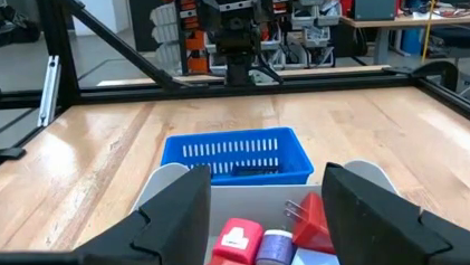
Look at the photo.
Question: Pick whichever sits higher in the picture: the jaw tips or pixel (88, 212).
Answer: the jaw tips

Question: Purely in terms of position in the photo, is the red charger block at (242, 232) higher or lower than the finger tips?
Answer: lower

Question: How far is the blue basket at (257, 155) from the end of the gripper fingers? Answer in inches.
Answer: 13.0 in

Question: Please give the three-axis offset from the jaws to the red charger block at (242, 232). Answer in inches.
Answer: left 0.0 in / down 5.5 in / forward 6.0 in

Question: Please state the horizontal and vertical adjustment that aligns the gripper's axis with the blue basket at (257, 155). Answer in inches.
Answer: right 0.8 in / down 5.6 in

